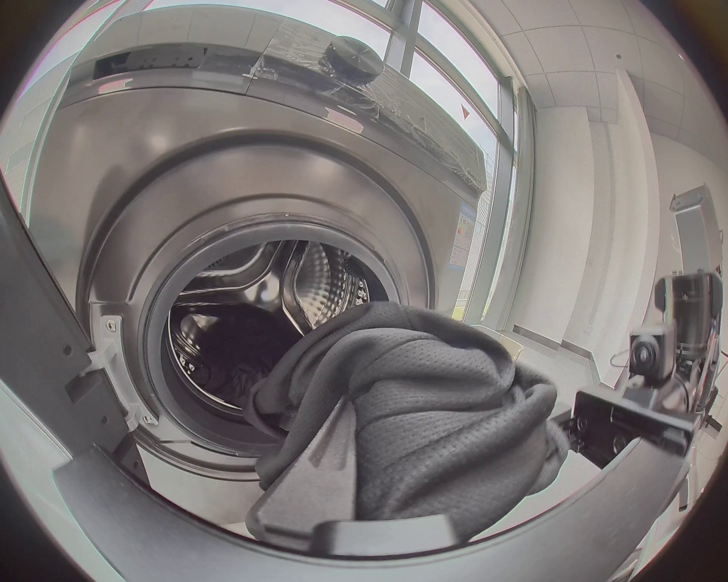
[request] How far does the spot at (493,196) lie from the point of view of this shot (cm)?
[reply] 156.4 centimetres
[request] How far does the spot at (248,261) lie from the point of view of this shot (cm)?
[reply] 38.9 centimetres
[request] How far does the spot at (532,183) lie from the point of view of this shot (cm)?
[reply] 149.4 centimetres
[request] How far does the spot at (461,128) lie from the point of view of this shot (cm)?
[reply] 23.8 centimetres
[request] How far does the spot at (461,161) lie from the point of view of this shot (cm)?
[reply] 23.8 centimetres
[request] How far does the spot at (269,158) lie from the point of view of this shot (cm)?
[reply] 13.2 centimetres
